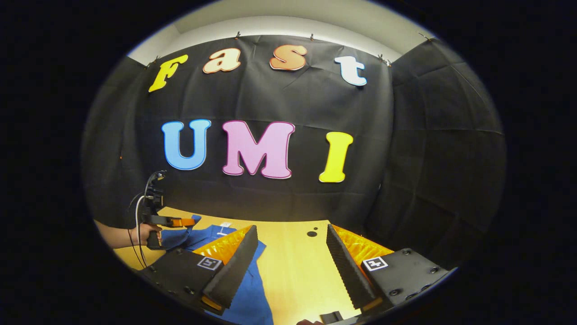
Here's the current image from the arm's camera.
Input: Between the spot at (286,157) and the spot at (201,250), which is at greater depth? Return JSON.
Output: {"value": "spot at (286,157)"}
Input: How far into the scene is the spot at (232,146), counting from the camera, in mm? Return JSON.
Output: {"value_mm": 675}
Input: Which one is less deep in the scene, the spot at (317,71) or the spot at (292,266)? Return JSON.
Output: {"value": "spot at (292,266)"}
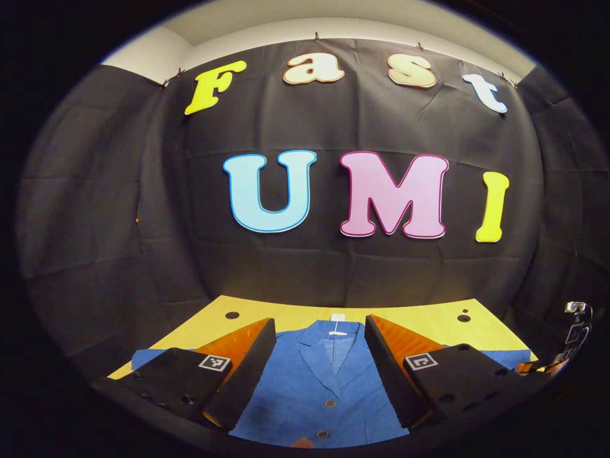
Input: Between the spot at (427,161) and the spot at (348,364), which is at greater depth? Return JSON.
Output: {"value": "spot at (427,161)"}
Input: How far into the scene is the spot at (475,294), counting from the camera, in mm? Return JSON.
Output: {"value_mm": 554}
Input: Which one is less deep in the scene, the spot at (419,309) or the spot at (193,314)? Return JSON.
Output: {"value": "spot at (419,309)"}
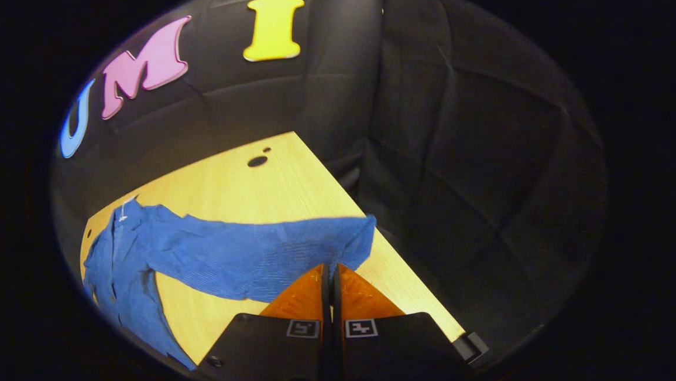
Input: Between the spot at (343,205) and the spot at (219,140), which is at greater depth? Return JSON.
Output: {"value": "spot at (219,140)"}
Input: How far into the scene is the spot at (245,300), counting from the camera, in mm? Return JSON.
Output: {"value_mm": 179}
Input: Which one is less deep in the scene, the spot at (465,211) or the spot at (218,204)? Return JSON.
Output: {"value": "spot at (218,204)"}
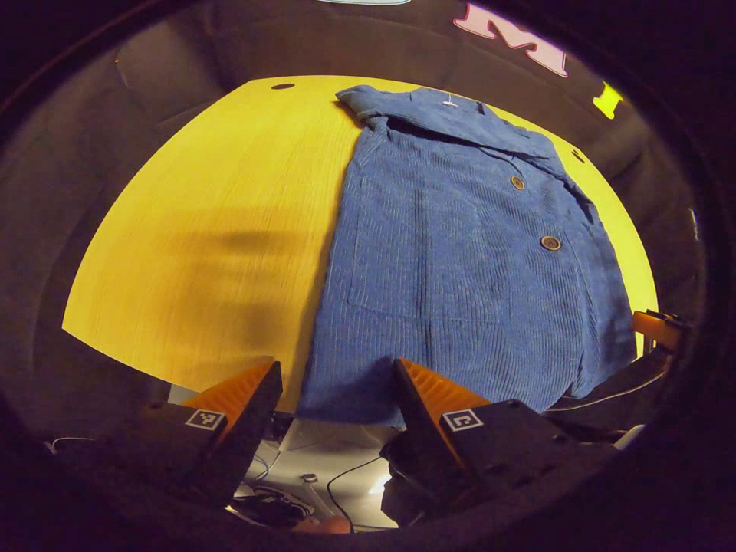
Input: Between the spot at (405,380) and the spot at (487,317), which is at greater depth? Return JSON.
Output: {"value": "spot at (487,317)"}
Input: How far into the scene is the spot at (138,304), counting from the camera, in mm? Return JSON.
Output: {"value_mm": 138}
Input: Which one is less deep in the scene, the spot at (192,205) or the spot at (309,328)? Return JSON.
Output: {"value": "spot at (309,328)"}
